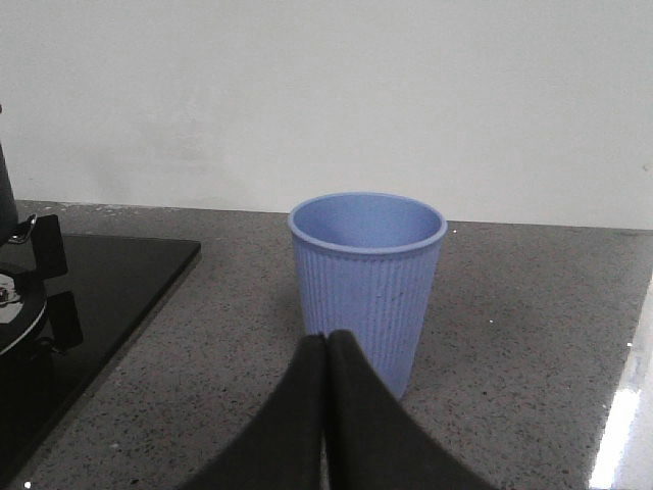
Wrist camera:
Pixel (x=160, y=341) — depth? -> ~13.1 inches.
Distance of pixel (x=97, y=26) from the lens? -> ~19.3 inches.
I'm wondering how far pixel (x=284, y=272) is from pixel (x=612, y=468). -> ~10.4 inches.
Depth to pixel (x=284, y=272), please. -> ~16.6 inches.
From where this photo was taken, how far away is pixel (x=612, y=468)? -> ~9.5 inches.
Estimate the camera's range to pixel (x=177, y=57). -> ~19.3 inches.
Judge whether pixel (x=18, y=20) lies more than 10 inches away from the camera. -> Yes.
